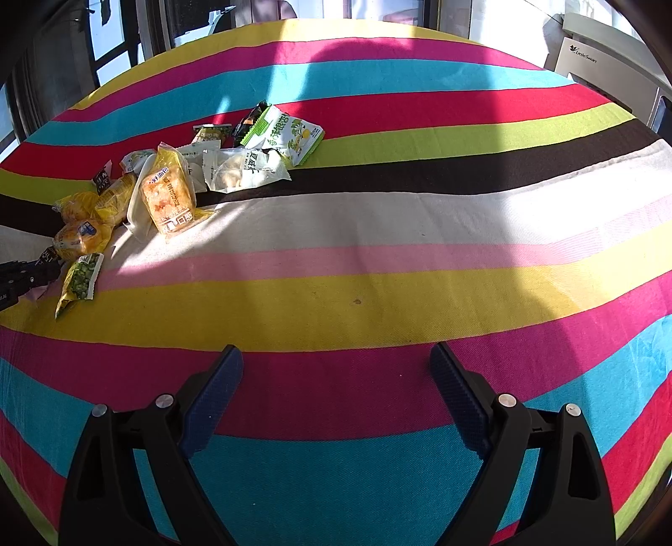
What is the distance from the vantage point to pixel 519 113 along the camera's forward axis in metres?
0.199

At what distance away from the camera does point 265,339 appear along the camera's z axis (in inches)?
4.87

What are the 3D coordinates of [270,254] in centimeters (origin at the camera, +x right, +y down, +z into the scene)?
(-4.3, -1.6, 15.8)

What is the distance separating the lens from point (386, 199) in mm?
193

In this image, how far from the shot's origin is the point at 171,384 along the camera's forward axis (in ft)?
0.344

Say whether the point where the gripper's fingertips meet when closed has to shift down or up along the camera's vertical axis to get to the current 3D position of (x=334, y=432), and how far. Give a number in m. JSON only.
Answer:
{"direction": "down", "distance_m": 0.029}

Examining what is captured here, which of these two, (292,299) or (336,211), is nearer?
(292,299)

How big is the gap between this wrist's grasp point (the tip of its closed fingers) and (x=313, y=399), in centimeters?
3.1

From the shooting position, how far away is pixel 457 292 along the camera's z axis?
0.140 metres

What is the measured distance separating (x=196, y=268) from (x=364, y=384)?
126 millimetres

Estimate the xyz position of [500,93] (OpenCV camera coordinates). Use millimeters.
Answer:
(204, -236, 214)

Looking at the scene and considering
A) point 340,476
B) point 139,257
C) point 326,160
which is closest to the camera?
point 340,476

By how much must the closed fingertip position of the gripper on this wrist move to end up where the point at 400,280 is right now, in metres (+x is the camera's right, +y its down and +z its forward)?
(0.034, -0.036, 0.016)

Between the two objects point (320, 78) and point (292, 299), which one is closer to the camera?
point (292, 299)

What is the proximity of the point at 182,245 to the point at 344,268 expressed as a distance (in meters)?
0.122

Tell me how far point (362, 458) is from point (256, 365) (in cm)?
6.5

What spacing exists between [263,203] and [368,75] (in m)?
0.216

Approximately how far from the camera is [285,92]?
0.246 m

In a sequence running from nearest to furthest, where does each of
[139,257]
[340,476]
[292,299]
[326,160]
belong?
[340,476] < [292,299] < [139,257] < [326,160]

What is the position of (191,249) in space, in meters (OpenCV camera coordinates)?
(-0.105, -0.021, 0.164)

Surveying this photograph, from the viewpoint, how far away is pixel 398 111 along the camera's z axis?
235mm

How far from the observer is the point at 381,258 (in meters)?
0.156

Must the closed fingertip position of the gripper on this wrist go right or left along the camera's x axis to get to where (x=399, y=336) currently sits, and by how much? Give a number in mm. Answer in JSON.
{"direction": "right", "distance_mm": 29}

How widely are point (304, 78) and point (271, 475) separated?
1.189 ft

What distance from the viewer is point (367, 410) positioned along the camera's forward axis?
103 millimetres

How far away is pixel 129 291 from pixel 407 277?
0.622 feet

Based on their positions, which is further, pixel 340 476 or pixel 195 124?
pixel 195 124
